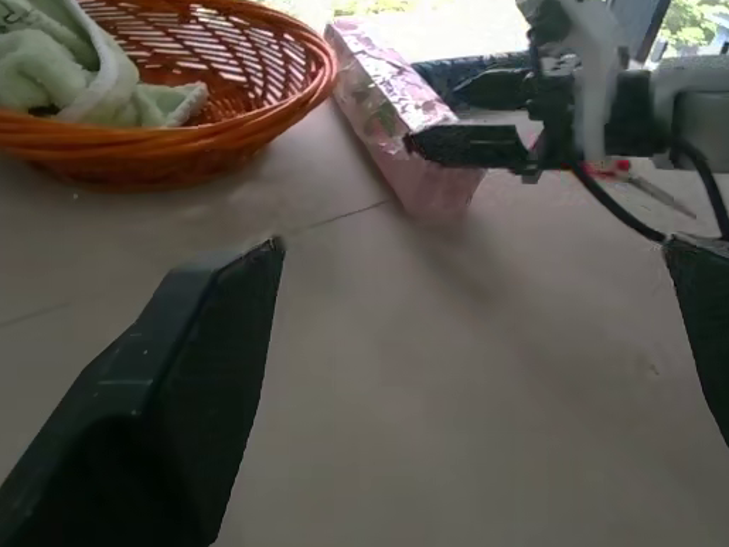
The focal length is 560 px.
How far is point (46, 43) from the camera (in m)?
0.332
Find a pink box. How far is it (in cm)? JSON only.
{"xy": [397, 129], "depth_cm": 42.0}
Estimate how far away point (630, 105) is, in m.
0.297
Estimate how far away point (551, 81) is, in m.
0.308
